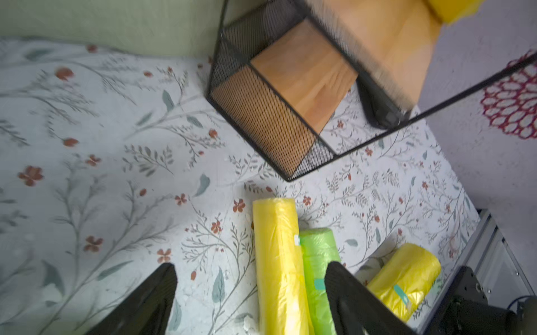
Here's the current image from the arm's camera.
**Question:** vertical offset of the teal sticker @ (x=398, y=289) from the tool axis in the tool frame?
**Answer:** For the arm to point straight at the teal sticker @ (x=398, y=289), its up/down shift in the gripper's own frame is 15.4 centimetres down.

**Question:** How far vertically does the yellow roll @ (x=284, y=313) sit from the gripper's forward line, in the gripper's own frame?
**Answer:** In the wrist camera image, the vertical offset of the yellow roll @ (x=284, y=313) from the gripper's pointing line is 10.5 centimetres down.

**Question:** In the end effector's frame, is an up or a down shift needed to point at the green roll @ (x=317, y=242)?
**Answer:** To aim directly at the green roll @ (x=317, y=242), the end effector must shift, in its own frame, down.

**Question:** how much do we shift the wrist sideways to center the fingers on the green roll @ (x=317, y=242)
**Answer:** The off-center distance of the green roll @ (x=317, y=242) from the gripper centerline is 7.1 centimetres to the right.

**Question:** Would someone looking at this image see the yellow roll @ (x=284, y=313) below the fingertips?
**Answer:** Yes.

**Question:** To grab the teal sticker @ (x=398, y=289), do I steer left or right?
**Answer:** To grasp the teal sticker @ (x=398, y=289), the jaws have to slide right.

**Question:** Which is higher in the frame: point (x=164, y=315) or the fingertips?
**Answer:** In the frame, the fingertips appear higher than point (x=164, y=315).

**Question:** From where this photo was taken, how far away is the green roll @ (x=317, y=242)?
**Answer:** The green roll @ (x=317, y=242) is at a depth of 21.5 centimetres.

